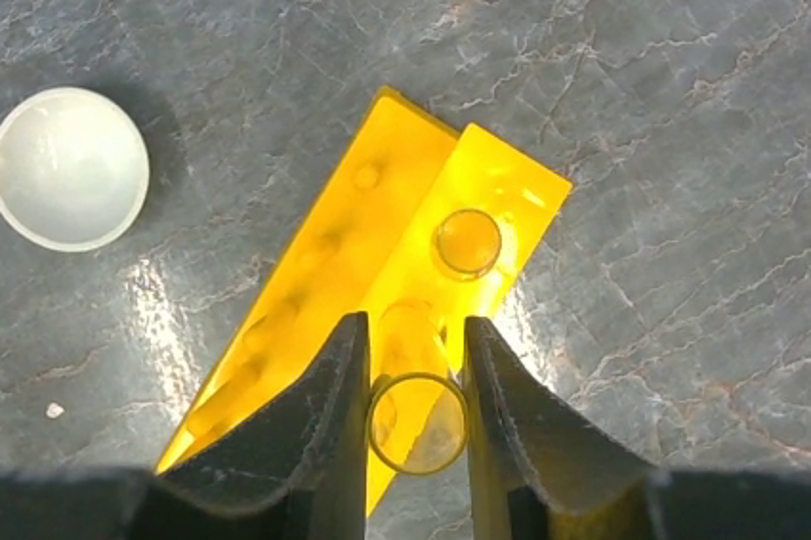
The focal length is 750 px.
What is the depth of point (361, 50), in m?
0.321
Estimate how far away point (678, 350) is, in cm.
33.1
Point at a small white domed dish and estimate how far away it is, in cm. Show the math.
Position in the image: (65, 161)
Edge pixels: (11, 112), (127, 228)
Span in the image = √((127 - 11)² + (228 - 112)²) = 164 px
Physical span ≈ 6.6 cm
Depth = focal length · physical span / span in the image = 750 · 6.6 / 164 = 30.2 cm
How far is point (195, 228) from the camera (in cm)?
32.2
